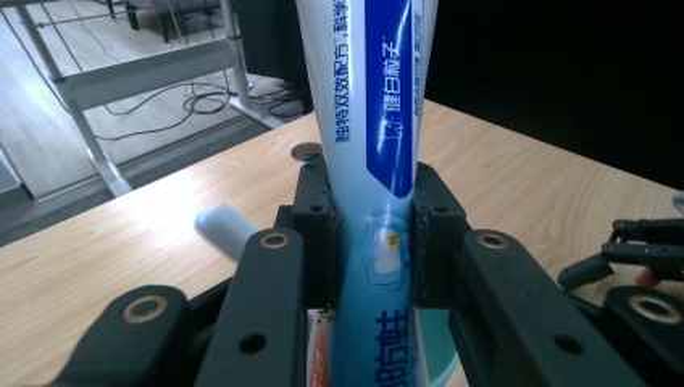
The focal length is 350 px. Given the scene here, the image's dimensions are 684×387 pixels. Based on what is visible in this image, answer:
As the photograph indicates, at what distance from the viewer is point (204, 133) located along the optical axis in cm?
173.4

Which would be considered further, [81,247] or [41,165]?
[41,165]

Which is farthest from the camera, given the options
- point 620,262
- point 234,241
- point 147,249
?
point 147,249

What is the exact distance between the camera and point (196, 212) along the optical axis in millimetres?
382

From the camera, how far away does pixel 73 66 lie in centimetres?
221.6

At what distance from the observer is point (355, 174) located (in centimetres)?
8.3

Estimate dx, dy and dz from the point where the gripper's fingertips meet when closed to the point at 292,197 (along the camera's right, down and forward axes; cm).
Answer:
(-6.6, 0.2, 28.9)

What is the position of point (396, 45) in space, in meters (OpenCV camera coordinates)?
(0.012, -0.033, 0.078)

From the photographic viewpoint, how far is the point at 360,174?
8.3cm

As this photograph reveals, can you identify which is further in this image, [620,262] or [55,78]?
[55,78]

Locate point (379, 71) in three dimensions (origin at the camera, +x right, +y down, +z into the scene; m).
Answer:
(0.008, -0.027, 0.079)

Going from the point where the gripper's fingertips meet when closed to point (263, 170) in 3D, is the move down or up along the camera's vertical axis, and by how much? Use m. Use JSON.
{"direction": "up", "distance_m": 0.032}

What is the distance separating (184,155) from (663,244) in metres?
1.66

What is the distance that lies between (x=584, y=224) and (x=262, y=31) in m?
1.59

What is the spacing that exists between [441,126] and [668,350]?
0.50 m

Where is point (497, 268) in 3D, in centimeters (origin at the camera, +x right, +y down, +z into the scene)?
(3.0, 1.4, 6.7)

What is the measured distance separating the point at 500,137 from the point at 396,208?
477mm

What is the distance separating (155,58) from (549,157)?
155.2 centimetres

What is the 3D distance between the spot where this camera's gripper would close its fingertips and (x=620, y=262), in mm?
273

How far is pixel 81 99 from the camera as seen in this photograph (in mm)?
1331

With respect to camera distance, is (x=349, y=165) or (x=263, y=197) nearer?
(x=349, y=165)

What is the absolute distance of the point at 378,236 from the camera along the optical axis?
82mm

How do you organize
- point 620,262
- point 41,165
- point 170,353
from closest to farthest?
point 170,353
point 620,262
point 41,165

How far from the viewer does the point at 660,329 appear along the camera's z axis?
0.181 feet

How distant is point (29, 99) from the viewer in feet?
6.45

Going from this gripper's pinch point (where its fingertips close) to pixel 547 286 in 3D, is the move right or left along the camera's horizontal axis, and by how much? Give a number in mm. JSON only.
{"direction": "right", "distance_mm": 27}

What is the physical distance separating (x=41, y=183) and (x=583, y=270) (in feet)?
5.84
